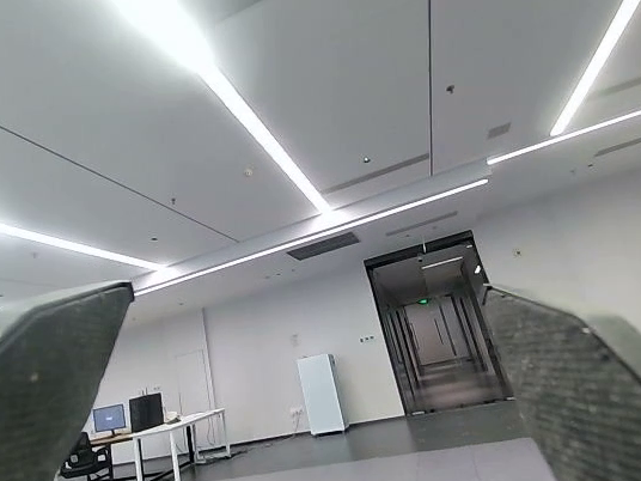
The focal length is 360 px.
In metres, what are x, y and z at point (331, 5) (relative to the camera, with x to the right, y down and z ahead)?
(0.055, -1.189, 1.958)

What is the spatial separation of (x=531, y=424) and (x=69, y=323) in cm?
9.4

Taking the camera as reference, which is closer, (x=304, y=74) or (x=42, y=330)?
(x=42, y=330)

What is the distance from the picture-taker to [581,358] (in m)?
0.060

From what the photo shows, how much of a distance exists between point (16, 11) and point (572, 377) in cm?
218.5

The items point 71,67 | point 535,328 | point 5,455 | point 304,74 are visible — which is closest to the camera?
point 5,455

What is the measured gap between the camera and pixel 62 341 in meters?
0.065

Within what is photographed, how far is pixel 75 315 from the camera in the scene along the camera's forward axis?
69 millimetres

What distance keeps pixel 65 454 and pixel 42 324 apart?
0.087 ft

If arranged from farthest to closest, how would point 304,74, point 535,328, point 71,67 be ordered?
1. point 304,74
2. point 71,67
3. point 535,328

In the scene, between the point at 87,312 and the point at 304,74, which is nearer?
the point at 87,312

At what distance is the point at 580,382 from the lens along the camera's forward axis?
2.37 inches

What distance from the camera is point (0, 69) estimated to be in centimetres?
171.6

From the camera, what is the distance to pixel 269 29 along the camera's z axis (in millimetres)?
1980

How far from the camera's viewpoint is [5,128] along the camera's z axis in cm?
201.3

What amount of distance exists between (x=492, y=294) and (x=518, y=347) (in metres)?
0.015

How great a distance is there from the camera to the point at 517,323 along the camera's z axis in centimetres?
7.8

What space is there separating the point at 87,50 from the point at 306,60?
113.3 centimetres

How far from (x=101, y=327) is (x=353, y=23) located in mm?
2346

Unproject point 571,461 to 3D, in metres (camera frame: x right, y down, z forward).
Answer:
(0.044, 0.039, 0.062)

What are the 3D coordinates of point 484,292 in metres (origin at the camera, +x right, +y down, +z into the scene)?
(0.042, 0.013, 0.093)

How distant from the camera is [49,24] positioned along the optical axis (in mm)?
1614

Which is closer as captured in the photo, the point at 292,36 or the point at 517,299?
the point at 517,299
